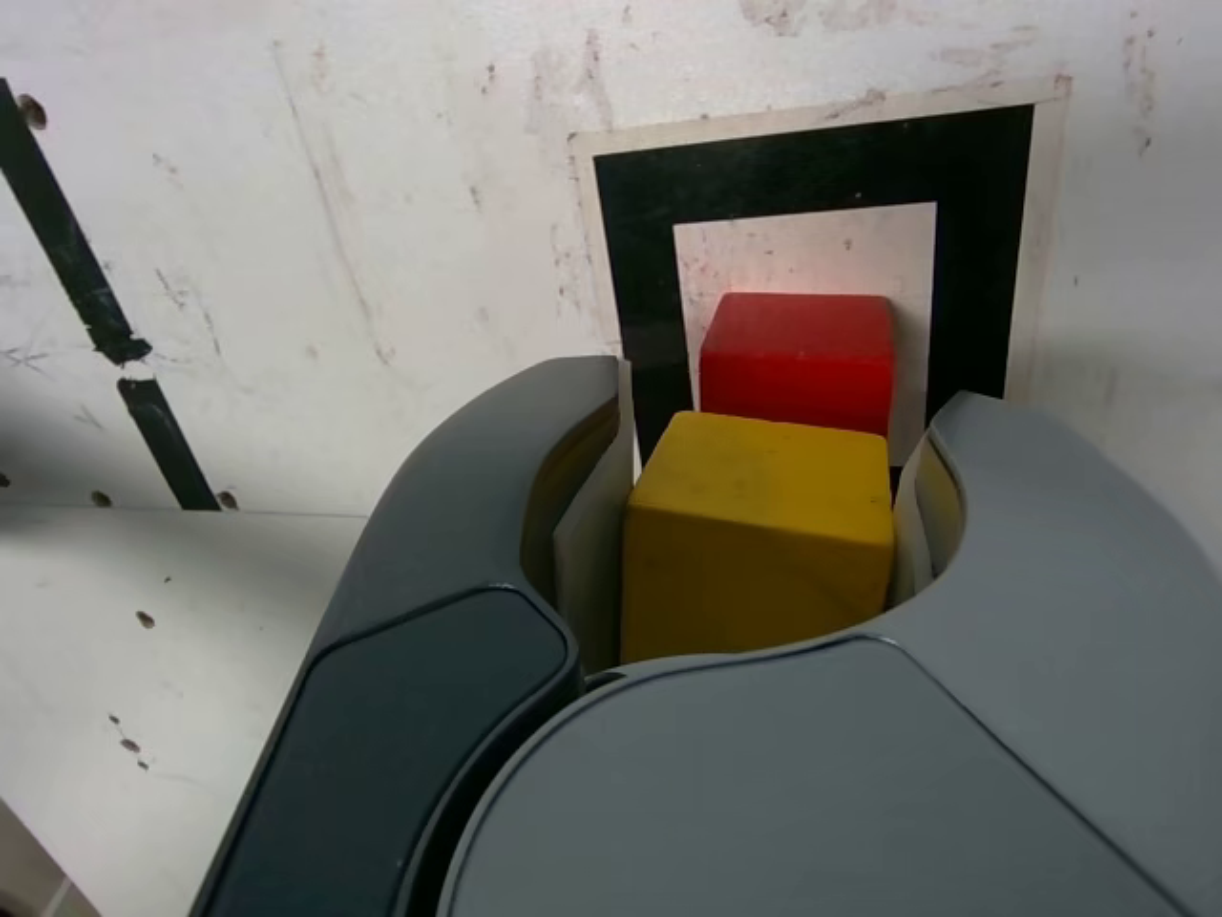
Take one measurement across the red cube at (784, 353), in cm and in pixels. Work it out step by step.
True size ≈ 3.9 cm
Edges: (704, 344), (891, 367)
Size in the image = √((891 − 704)² + (367 − 344)²) = 188 px
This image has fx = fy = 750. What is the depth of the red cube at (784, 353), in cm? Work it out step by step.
Depth = focal length × true size / size in the image = 750 × 3.9 / 188 = 15.6 cm
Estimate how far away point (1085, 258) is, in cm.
16.7
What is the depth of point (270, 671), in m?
0.343
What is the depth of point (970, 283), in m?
0.176
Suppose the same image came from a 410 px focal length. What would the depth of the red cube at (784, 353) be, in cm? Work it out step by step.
Depth = focal length × true size / size in the image = 410 × 3.9 / 188 = 8.5 cm
